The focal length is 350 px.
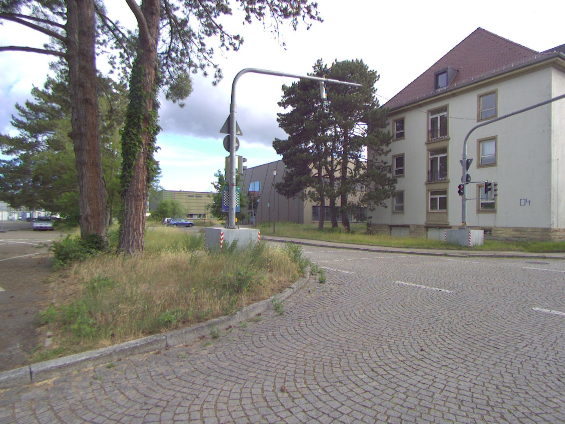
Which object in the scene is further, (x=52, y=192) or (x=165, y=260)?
(x=52, y=192)

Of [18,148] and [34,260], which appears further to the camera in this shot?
[18,148]

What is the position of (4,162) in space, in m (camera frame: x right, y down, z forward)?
(-28.93, -4.90, 35.26)

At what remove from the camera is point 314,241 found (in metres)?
21.6

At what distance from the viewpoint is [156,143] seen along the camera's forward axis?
1007 cm

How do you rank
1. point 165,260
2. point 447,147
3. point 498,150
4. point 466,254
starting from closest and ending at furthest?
point 165,260 < point 466,254 < point 498,150 < point 447,147

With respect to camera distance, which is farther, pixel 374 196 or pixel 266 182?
pixel 266 182

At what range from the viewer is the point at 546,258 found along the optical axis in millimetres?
14064

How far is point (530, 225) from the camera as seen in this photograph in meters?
25.0

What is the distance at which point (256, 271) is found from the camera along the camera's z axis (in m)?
7.96

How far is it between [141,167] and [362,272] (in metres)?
6.65

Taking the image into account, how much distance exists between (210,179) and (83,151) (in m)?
31.3

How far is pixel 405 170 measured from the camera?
33917mm

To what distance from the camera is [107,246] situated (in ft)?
33.4

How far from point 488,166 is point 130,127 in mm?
27118

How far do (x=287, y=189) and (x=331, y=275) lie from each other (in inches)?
988

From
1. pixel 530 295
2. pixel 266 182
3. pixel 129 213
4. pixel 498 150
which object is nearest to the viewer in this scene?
pixel 530 295

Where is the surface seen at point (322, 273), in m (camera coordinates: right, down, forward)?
(1.02, 1.50, 8.85)

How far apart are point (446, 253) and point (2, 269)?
620 inches

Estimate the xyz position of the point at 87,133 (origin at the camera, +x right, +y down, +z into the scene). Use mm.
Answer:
(-5327, -2043, 9311)

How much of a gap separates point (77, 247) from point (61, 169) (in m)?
35.1

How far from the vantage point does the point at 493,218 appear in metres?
27.1

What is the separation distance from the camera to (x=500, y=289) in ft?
24.6
